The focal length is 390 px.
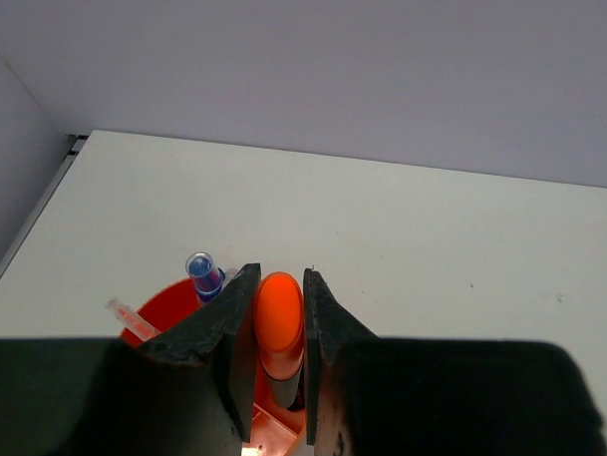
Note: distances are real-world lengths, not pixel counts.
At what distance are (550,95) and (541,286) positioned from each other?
182 mm

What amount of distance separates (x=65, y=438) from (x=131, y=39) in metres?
0.457

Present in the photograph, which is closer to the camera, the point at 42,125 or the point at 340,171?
the point at 340,171

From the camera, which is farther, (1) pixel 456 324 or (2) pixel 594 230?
(2) pixel 594 230

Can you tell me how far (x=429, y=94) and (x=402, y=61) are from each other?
4.6 centimetres

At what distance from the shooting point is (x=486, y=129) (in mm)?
408

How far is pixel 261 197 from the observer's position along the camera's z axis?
457 mm

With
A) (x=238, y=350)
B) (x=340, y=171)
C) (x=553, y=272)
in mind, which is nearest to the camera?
(x=238, y=350)

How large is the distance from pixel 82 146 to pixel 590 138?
2.017ft

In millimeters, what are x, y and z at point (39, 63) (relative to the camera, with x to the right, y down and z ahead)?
(-310, -193, 453)

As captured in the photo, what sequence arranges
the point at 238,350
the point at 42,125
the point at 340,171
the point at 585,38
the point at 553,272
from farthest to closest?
1. the point at 42,125
2. the point at 340,171
3. the point at 553,272
4. the point at 585,38
5. the point at 238,350

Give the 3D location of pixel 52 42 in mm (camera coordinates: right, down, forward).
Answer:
(-275, -203, 424)

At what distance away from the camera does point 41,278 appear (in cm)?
41.4

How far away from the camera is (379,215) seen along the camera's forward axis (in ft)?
1.433

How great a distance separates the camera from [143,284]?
40.4cm

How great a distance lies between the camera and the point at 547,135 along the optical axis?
400 mm

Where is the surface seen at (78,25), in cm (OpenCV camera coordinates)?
(-23.2, -20.8, 39.9)

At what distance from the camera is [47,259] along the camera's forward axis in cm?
42.6

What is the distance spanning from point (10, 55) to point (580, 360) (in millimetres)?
678

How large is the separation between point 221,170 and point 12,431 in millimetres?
468

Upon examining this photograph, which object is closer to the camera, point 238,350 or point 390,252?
point 238,350

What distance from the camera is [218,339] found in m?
0.079

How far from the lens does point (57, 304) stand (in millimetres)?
396
